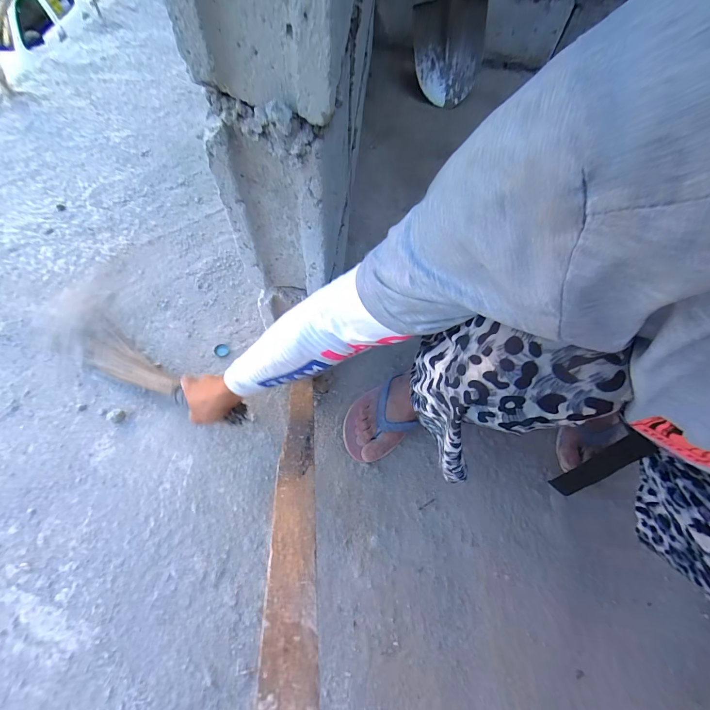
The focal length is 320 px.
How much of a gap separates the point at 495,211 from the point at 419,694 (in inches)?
23.23

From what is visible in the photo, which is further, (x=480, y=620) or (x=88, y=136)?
(x=88, y=136)

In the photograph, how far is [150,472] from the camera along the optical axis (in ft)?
1.724

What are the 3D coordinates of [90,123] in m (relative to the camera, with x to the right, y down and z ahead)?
(-0.824, -0.722, 1.006)

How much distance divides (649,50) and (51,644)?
0.758m

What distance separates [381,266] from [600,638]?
637mm

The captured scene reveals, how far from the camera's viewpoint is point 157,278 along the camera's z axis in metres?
0.713

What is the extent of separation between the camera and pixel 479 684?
437mm

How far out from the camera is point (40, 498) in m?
0.498

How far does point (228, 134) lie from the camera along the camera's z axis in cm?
24.9

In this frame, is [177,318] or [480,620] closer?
[480,620]

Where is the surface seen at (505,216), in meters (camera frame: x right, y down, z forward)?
(0.066, -0.060, 0.141)

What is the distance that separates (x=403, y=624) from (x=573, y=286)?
535mm

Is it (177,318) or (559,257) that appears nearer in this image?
(559,257)

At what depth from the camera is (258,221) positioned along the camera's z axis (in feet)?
1.077

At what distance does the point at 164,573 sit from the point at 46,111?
1.420 meters

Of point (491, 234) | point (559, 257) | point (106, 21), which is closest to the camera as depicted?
point (559, 257)

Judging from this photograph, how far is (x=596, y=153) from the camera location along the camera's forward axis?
0.360 feet

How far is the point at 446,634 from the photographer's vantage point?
1.517 ft

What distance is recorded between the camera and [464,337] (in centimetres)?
21.3

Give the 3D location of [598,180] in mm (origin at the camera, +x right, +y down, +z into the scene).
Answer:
(83, -60, 111)

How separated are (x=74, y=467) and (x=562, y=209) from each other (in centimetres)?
70.8

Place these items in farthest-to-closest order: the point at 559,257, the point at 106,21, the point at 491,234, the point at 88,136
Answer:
the point at 106,21 → the point at 88,136 → the point at 491,234 → the point at 559,257
